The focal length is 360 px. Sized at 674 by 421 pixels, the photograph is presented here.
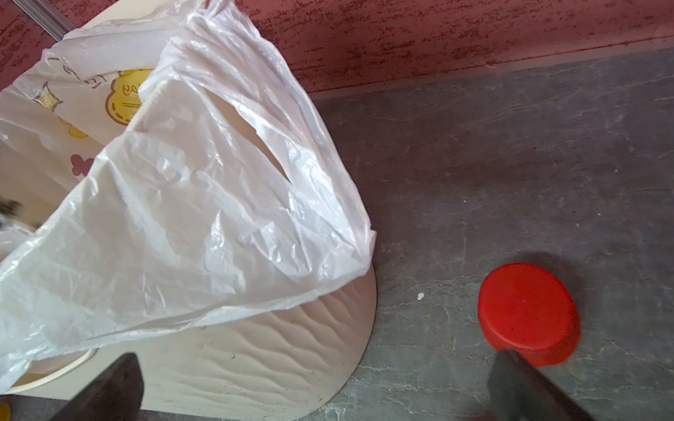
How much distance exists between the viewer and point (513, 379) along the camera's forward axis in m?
0.095

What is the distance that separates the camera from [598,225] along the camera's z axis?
32.8 centimetres

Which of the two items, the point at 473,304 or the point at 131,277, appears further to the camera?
the point at 473,304

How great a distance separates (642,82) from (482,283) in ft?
0.820

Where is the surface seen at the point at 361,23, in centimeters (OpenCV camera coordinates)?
(3.2, -24.4, 48.2)

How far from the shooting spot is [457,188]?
1.319ft

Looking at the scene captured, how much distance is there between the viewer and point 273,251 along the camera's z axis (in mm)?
167

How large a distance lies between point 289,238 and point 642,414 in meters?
0.268

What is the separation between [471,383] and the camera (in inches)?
12.35

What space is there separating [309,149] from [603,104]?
1.227 ft

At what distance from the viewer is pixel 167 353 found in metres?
0.185

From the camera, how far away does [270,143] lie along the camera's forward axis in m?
0.139

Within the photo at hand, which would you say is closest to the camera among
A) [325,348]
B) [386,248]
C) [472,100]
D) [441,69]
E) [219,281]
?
[219,281]

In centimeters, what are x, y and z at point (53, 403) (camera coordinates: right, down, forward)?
(-39.6, 24.9, 50.1)

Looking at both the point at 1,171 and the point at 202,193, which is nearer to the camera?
the point at 202,193

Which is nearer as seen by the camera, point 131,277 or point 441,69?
point 131,277

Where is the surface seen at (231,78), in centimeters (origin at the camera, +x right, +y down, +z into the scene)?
(-4.3, -5.0, 14.0)

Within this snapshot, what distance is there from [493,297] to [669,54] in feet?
0.990

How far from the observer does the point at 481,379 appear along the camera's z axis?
1.026 ft

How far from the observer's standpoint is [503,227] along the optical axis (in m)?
0.361

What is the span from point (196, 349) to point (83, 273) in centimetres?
8.6

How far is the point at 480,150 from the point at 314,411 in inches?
11.96

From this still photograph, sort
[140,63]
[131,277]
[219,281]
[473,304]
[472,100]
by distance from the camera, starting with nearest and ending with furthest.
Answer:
[131,277] → [219,281] → [140,63] → [473,304] → [472,100]
